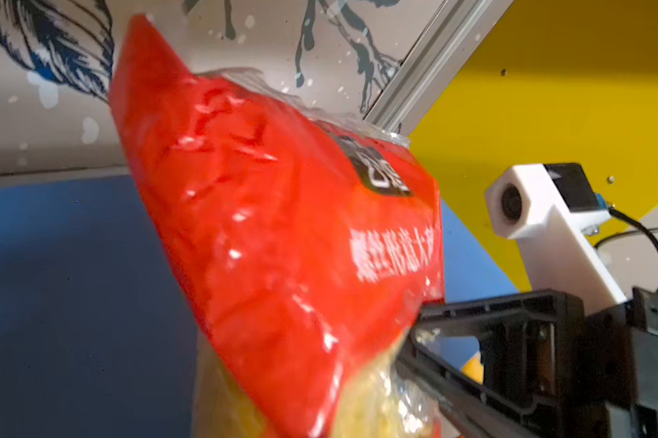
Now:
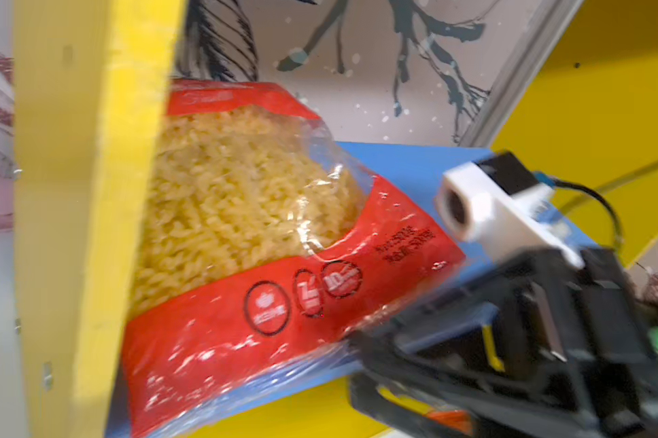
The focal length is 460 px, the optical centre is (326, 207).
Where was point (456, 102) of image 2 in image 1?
[366, 72]
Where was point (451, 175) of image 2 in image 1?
moved
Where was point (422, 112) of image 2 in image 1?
[328, 82]
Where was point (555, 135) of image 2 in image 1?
[472, 146]
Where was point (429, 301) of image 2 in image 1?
moved
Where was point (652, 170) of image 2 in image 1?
hidden
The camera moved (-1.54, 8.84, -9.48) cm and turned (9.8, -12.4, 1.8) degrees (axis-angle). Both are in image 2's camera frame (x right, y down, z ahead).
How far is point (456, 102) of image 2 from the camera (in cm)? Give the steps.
Match in image 1: (366, 72)
Lens distortion: small, but non-square pixels can throw off triangulation
Estimated depth: about 76.5 cm
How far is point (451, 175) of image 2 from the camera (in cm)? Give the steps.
Match in image 1: it moved, so can't triangulate
Estimated depth: about 25.2 cm
